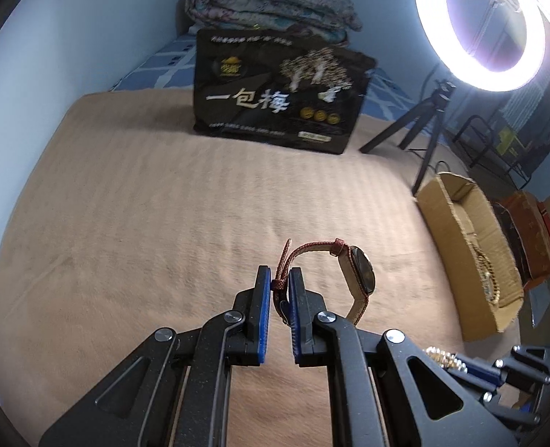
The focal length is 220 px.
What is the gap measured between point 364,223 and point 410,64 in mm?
1741

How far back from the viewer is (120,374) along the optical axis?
0.147 feet

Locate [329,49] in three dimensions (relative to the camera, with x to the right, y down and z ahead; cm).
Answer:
(6.8, -21.6, 21.0)

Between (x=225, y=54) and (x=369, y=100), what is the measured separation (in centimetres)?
48.9

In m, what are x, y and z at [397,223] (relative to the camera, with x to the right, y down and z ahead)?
(0.172, 0.002, 0.283)

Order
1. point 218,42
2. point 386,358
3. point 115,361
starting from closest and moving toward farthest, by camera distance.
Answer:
1. point 386,358
2. point 115,361
3. point 218,42

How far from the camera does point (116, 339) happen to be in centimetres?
14.4

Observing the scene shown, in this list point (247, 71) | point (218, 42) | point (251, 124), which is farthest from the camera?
point (251, 124)

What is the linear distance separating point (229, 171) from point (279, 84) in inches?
5.28

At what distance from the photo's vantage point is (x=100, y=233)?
0.189 m

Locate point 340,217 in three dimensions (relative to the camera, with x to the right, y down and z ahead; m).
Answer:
(0.081, -0.007, 0.267)

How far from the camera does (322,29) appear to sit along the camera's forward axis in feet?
2.200

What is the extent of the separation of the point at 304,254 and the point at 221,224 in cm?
9.1

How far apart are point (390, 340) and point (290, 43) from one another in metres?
0.298

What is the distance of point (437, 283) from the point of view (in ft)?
0.793

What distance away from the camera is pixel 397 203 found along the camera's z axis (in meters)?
0.306

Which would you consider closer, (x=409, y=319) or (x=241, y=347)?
(x=241, y=347)

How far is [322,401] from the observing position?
0.153 metres

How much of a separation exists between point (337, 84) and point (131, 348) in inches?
15.08

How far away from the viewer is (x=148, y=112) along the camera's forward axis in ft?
0.983

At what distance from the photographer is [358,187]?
30.4 centimetres

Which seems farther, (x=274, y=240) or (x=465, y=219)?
(x=465, y=219)

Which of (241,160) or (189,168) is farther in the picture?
(241,160)
